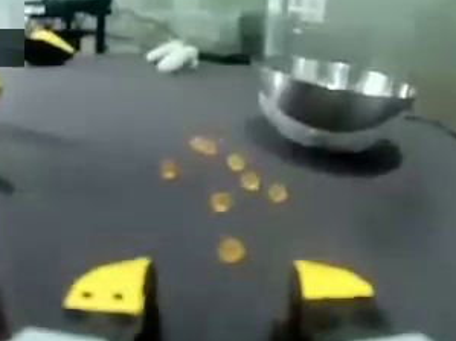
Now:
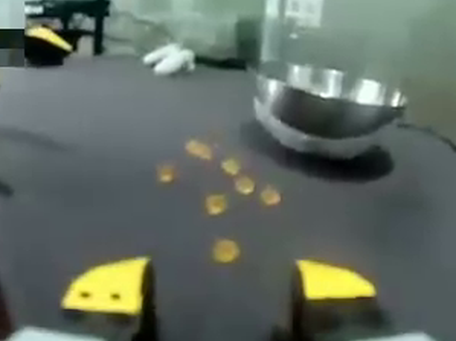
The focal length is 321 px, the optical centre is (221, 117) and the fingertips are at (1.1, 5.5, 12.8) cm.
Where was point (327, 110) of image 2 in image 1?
[334, 102]
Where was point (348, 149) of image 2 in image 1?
[356, 143]
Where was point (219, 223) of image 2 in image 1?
[225, 221]
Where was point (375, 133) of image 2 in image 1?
[383, 125]
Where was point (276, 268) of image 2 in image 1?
[280, 267]
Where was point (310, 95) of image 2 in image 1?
[316, 87]
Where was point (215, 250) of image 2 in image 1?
[220, 249]
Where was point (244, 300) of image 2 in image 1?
[250, 299]
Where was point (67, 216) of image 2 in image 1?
[69, 216]
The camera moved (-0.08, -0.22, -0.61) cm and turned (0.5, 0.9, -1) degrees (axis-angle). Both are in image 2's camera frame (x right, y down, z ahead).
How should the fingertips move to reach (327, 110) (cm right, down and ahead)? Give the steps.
In image 1: (334, 102)
Lens distortion: small
Without the rotation = (334, 102) rotated by (-0.5, -0.9, 1) degrees = (329, 107)
Disparity in y = 107 - 110 = -3 px, too small to triangulate
Depth ≈ 29.3 cm
Right of the camera ≈ 10.0 cm
Down from the camera ≈ -0.7 cm
From the fingertips = (right, down, depth) - fingertips = (10.0, -0.7, 29.3) - (1.1, 5.5, 12.8) = (8.9, -6.2, 16.5) cm
If I closed now, would that point be between the fingertips? no
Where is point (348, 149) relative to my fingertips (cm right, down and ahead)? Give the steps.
In image 1: (356, 143)
Lens distortion: small
Without the rotation = (356, 143) rotated by (-0.5, -0.9, 1) degrees = (350, 148)
Disparity in x = 350 - 348 = 2 px, too small to triangulate
Depth ≈ 32.0 cm
Right of the camera ≈ 13.4 cm
Down from the camera ≈ 3.5 cm
From the fingertips = (right, down, depth) - fingertips = (13.4, 3.5, 32.0) - (1.1, 5.5, 12.8) = (12.3, -2.0, 19.2) cm
If I closed now, would that point be between the fingertips? no
